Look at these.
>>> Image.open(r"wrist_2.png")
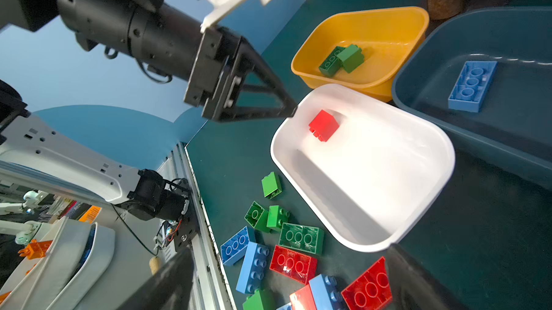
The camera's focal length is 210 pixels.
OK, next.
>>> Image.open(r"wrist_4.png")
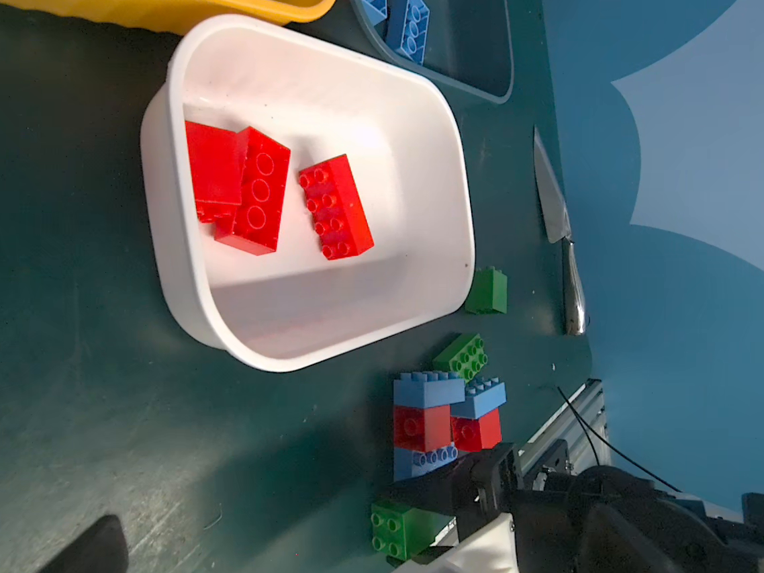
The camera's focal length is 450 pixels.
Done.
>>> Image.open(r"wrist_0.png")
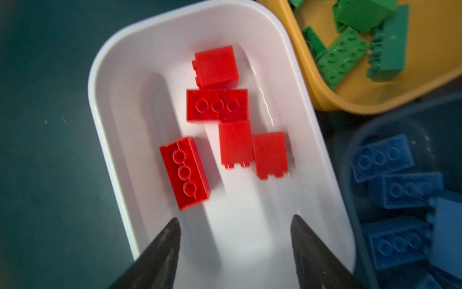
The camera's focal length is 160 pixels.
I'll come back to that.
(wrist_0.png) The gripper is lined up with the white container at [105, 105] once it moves 9.5 centimetres left and 4.9 centimetres up.
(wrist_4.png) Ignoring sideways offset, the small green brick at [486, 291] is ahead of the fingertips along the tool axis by 33.9 centimetres.
